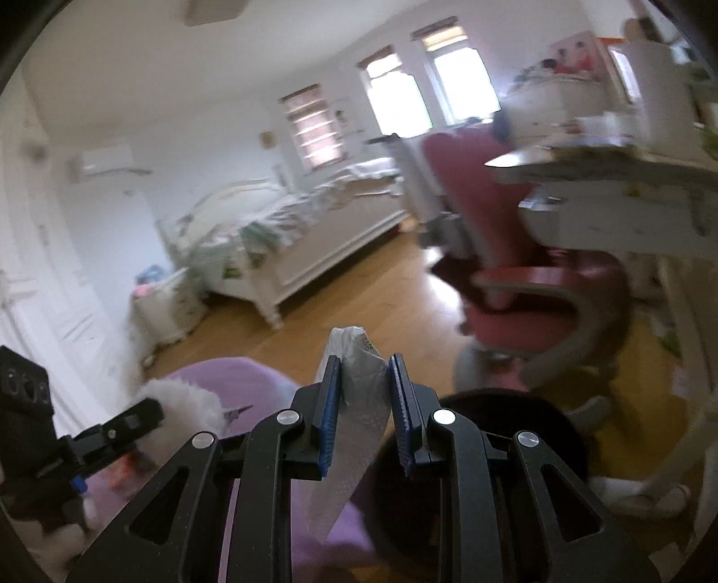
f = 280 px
In this photo, of the surface at 461,388 and the surface at 489,224, the one closer to the camera is the surface at 489,224.
In this photo, of the round black bin at 529,410 and the pink desk chair at 516,287, the one closer to the camera is the round black bin.
In this photo, of the surface at 126,296 and the surface at 233,447, the one closer to the camera is the surface at 233,447.
The depth at the surface at 349,169 is 230.6cm.
The distance between the lens and the surface at 165,351 is 232.5cm.
The surface at 233,271 appears at a camera distance of 204.6cm.
The direct distance between the surface at 126,296 and the pink desk chair at 516,287 works out to 323.1cm.
